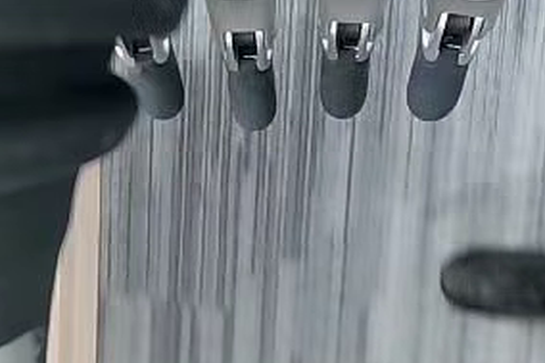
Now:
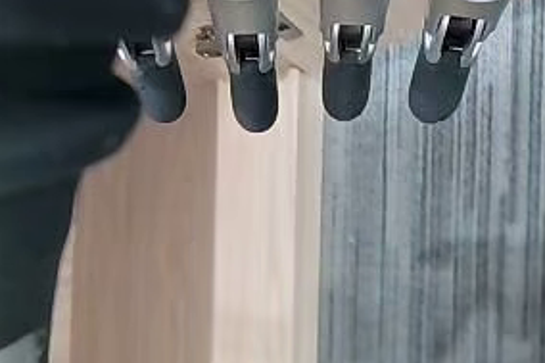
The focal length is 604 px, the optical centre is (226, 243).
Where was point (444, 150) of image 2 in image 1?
[200, 115]
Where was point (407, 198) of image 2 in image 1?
[173, 156]
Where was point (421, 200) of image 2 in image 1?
[183, 158]
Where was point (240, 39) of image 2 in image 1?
on the gripper
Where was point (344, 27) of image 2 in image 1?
on the gripper
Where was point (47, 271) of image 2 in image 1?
on the gripper
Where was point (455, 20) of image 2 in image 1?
on the gripper
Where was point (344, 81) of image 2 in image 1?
on the gripper
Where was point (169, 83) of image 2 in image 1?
on the gripper
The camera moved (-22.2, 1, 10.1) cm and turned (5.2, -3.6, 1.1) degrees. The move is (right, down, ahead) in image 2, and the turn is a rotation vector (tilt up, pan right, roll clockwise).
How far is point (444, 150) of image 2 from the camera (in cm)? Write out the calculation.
Match in image 1: (200, 115)
Lens distortion: small
With the camera's turn undone = (200, 115) rotated by (-5.2, 3.6, -1.1) degrees = (236, 172)
Parallax in x = 236 − 444 = -208 px
Pixels from centre = 236 − 226 = 10 px
Depth = (focal length × move right − pixels from centre × move ahead) ÷ parallax = (604 × (-22.2) − 10 × 10.1) ÷ (-208) = (-13408.8 − 101) ÷ (-208) = -13509.8 ÷ (-208) = 65.0 cm
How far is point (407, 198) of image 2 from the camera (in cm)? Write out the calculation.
Match in image 1: (173, 156)
Lens distortion: small
With the camera's turn undone = (173, 156) rotated by (-5.2, 3.6, -1.1) degrees = (210, 212)
Parallax in x = 210 − 407 = -197 px
Pixels from centre = 210 − 226 = -16 px
Depth = (focal length × move right − pixels from centre × move ahead) ÷ parallax = (604 × (-22.2) − (-16) × 10.1) ÷ (-197) = (-13408.8 − (-161.6)) ÷ (-197) = -13247.2 ÷ (-197) = 67.2 cm
